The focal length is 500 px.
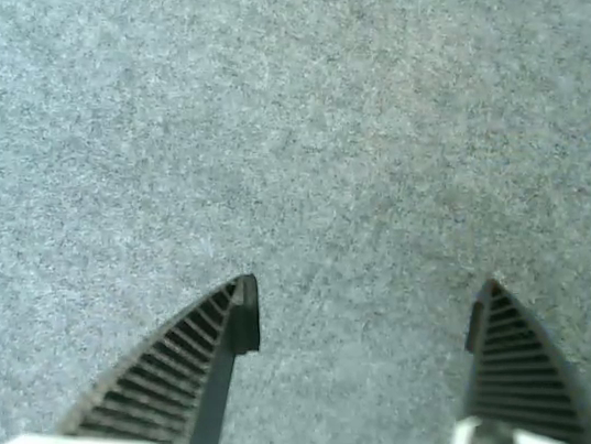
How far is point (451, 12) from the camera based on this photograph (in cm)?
32.6

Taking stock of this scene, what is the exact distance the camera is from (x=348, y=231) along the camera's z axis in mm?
305

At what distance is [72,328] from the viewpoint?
0.954ft

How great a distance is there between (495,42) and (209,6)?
0.188m

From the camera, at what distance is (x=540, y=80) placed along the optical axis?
1.058 feet

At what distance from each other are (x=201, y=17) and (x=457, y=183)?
19.6cm

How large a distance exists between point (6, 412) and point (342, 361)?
0.636ft

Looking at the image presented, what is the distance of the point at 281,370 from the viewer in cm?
29.3

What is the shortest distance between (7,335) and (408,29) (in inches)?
12.22

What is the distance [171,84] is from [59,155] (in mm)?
82

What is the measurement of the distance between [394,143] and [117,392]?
10.09 inches

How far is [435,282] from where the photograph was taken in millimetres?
303

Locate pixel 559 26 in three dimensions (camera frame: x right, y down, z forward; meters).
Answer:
(0.174, -0.128, 0.328)

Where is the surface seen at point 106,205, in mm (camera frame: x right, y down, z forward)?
(-115, -10, 302)

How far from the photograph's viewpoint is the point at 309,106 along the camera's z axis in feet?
1.033

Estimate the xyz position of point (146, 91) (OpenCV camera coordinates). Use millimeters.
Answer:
(-94, -82, 312)

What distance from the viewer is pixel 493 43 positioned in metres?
0.324

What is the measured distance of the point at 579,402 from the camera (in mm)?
86
